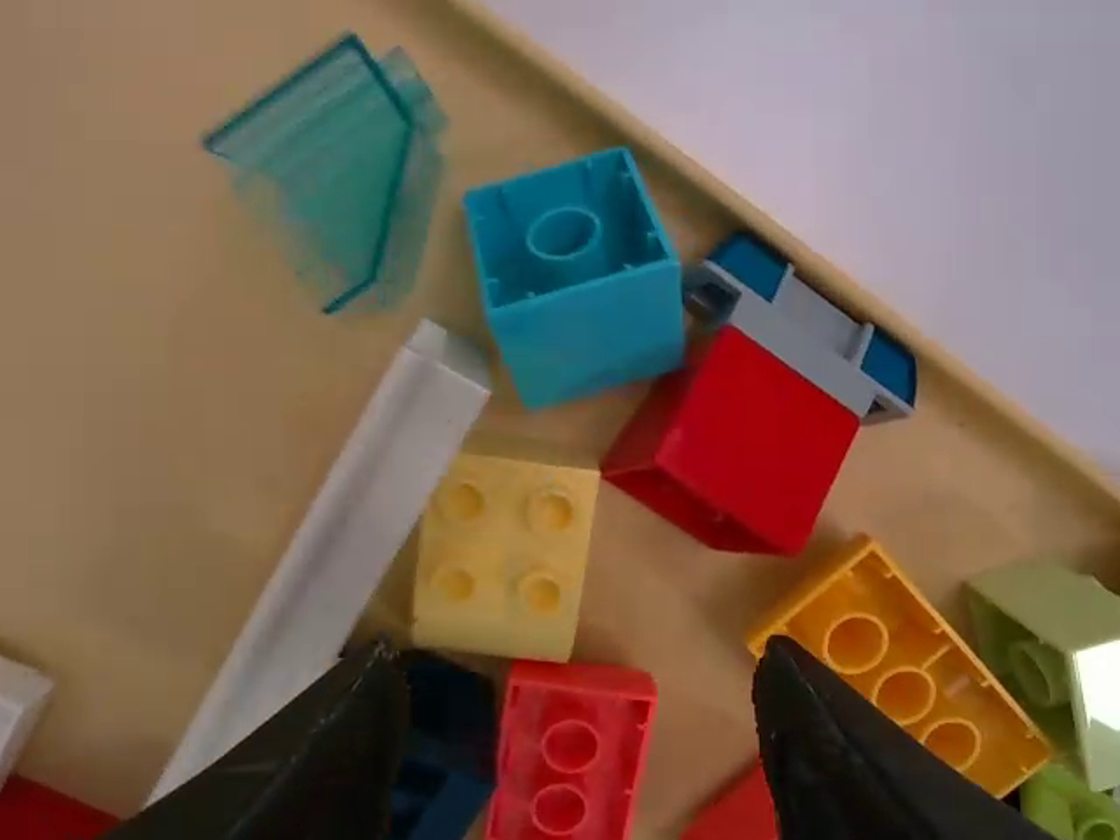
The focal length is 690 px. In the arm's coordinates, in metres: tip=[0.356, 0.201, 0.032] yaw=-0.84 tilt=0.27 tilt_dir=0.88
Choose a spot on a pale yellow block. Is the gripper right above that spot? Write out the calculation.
Pale yellow block: at (504, 557)
Going straight down, the gripper lands at: (586, 569)
Offset right in the picture ≈ -0.015 m
Offset up in the picture ≈ 0.003 m
Picture right, in the arm's axes = (cos(yaw), sin(yaw)) = (cos(-0.84), sin(-0.84)) = (0.667, -0.745)
Picture up, in the arm's axes = (-sin(yaw), cos(yaw)) = (0.745, 0.667)
Move = offset right × picture right + offset up × picture up = -0.015 × (0.667, -0.745) + 0.003 × (0.745, 0.667) = (-0.008, 0.013) m
New position = tip + move = (0.356, 0.201) + (-0.008, 0.013) = (0.348, 0.214) m
Distance to move = √((-0.008)² + 0.013²) = 0.015 m
Lined up (within 0.02 m)? 0.015 < 0.02, so yes
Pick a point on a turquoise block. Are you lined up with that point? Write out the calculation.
Turquoise block: at (587, 335)
Going straight down, the gripper lands at: (586, 569)
Offset right in the picture ≈ 0.000 m
Offset up in the picture ≈ 0.045 m
Picture right, in the arm's axes = (cos(yaw), sin(yaw)) = (cos(-0.84), sin(-0.84)) = (0.667, -0.745)
Picture up, in the arm's axes = (-sin(yaw), cos(yaw)) = (0.745, 0.667)
Move = offset right × picture right + offset up × picture up = 0.000 × (0.667, -0.745) + 0.045 × (0.745, 0.667) = (0.034, 0.030) m
New position = tip + move = (0.356, 0.201) + (0.034, 0.030) = (0.390, 0.231) m
Distance to move = √(0.034² + 0.030²) = 0.045 m
Lined up (within 0.02 m)? 0.045 ≥ 0.02, so no
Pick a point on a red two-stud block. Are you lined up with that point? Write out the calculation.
Red two-stud block: at (569, 753)
Going straight down, the gripper lands at: (586, 569)
Offset right in the picture ≈ -0.004 m
Offset up in the picture ≈ -0.046 m
Picture right, in the arm's axes = (cos(yaw), sin(yaw)) = (cos(-0.84), sin(-0.84)) = (0.667, -0.745)
Picture up, in the arm's axes = (-sin(yaw), cos(yaw)) = (0.745, 0.667)
Move = offset right × picture right + offset up × picture up = -0.004 × (0.667, -0.745) + (-0.046) × (0.745, 0.667) = (-0.037, -0.028) m
New position = tip + move = (0.356, 0.201) + (-0.037, -0.028) = (0.319, 0.173) m
Distance to move = √((-0.037)² + (-0.028)²) = 0.046 m
Lined up (within 0.02 m)? 0.046 ≥ 0.02, so no
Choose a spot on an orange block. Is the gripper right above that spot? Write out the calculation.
Orange block: at (898, 664)
Going straight down, the gripper lands at: (586, 569)
Offset right in the picture ≈ 0.064 m
Offset up in the picture ≈ -0.022 m
Picture right, in the arm's axes = (cos(yaw), sin(yaw)) = (cos(-0.84), sin(-0.84)) = (0.667, -0.745)
Picture up, in the arm's axes = (-sin(yaw), cos(yaw)) = (0.745, 0.667)
Move = offset right × picture right + offset up × picture up = 0.064 × (0.667, -0.745) + (-0.022) × (0.745, 0.667) = (0.026, -0.062) m
New position = tip + move = (0.356, 0.201) + (0.026, -0.062) = (0.382, 0.139) m
Distance to move = √(0.026² + (-0.062)²) = 0.067 m
Lined up (within 0.02 m)? 0.067 ≥ 0.02, so no
